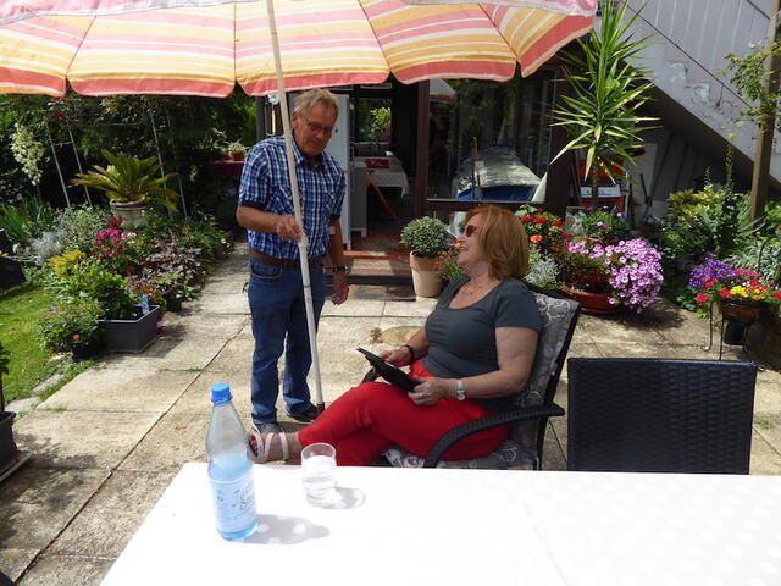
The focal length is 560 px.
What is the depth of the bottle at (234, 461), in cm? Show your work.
Edge pixels: (221, 382), (237, 540)
True size ≈ 30.4 cm
Size in the image = √((237 − 221)² + (540 − 382)²) = 159 px
Distance = focal length × true size ÷ size in the image = 560 × 30.4 ÷ 159 = 107.1 cm
